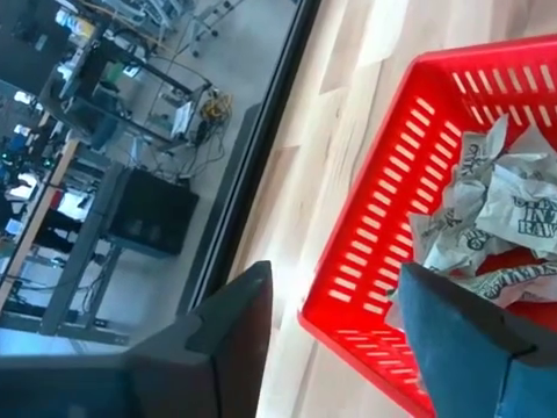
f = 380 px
Q: To get the red basket at <535, 77> out of the picture by the shortest sideways route, do I slide it right or left?
(1) left
(2) right
A: (2)
Q: Moving the red basket at <535, 77> which way, left or right, would make it more off-centre in the picture?
(1) right
(2) left
A: (1)
